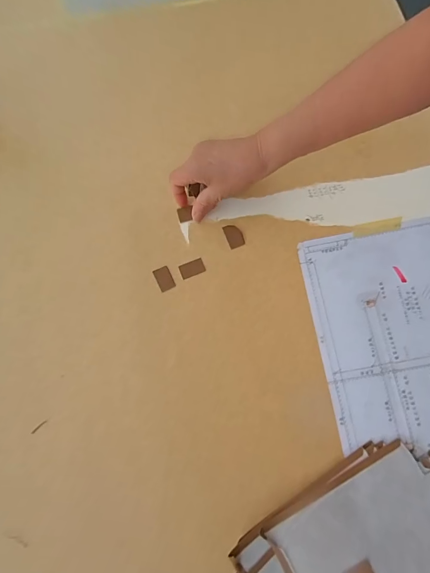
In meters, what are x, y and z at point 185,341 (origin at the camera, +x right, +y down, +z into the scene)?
(-0.037, 0.071, 0.415)

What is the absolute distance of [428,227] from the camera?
1.354 ft

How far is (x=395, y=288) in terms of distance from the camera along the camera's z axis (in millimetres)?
399

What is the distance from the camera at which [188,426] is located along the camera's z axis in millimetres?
388

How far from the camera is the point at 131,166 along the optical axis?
1.574 ft

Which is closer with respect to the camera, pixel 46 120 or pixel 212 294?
pixel 212 294

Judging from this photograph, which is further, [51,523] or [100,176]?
[100,176]

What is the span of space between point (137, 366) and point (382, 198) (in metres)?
0.396

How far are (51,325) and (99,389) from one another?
10.5 centimetres

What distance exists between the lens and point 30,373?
1.368ft

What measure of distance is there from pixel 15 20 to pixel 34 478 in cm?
67.2

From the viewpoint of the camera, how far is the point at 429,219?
16.33 inches

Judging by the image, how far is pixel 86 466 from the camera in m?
0.387

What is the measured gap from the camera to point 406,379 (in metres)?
0.371

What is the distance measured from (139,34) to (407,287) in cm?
54.4

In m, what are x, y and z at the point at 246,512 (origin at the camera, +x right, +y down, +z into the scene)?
(0.037, 0.261, 0.362)

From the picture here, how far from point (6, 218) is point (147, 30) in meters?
0.354

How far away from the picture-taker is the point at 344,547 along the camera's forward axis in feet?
1.040

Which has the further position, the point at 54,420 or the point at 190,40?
the point at 190,40

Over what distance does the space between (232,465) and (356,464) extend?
14.2cm

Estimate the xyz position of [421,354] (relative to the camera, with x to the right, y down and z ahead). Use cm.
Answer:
(25.6, 8.4, 37.7)
